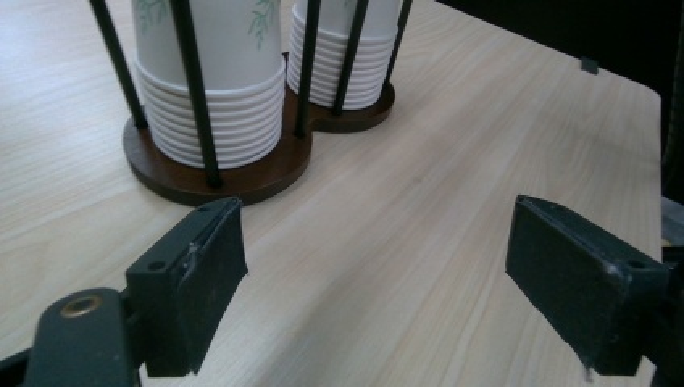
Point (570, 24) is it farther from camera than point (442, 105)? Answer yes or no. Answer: Yes
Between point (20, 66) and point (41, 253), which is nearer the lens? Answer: Point (41, 253)
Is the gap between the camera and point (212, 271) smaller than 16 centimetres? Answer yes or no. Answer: Yes
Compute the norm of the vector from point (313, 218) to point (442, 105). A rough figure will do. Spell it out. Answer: Eighteen centimetres
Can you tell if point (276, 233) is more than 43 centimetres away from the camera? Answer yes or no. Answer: No
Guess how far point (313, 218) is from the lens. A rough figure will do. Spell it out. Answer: Nineteen centimetres
